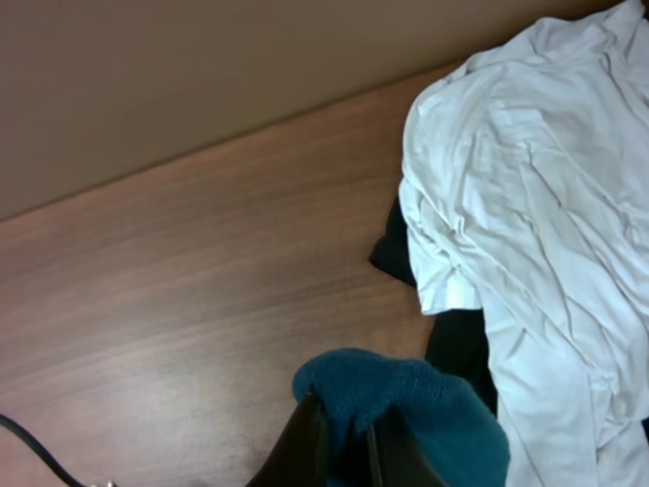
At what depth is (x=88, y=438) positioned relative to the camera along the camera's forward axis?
0.52 m

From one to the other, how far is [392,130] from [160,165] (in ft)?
1.05

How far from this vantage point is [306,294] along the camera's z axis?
19.14 inches

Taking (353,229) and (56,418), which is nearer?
(353,229)

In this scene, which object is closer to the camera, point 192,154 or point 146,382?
point 146,382

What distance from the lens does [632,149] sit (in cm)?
40.3

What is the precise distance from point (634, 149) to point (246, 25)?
0.39 meters

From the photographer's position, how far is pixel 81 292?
1.917 ft

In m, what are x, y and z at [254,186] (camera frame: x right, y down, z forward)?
(-0.085, -0.071, 0.551)

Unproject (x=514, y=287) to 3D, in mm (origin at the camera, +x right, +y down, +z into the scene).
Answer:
(176, 40, 393)

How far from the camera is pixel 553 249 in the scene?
39.9 cm

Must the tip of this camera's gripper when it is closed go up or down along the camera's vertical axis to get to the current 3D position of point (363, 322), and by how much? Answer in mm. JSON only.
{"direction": "down", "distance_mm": 48}

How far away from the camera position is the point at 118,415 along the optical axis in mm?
514

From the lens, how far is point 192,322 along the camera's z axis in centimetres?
52.0

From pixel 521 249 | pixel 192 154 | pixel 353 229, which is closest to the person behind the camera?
pixel 521 249

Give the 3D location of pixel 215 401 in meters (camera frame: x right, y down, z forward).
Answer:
(-0.116, 0.170, 0.481)

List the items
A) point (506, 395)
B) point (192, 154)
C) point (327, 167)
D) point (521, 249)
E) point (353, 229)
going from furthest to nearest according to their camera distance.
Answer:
point (192, 154) > point (327, 167) > point (353, 229) > point (521, 249) > point (506, 395)

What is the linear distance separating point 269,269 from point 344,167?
0.487 feet

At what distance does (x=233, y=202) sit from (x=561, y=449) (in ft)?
1.42

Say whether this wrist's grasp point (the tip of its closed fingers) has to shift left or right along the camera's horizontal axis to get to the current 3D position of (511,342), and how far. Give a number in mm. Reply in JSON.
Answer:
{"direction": "right", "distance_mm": 165}

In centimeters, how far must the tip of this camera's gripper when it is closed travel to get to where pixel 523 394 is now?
34.4

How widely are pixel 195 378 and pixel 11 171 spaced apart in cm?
34.7

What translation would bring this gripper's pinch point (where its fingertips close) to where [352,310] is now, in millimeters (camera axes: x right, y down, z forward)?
(24, 36, 369)

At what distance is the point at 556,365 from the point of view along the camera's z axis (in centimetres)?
37.3

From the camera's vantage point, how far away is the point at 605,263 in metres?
0.38

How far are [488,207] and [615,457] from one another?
24.4 centimetres
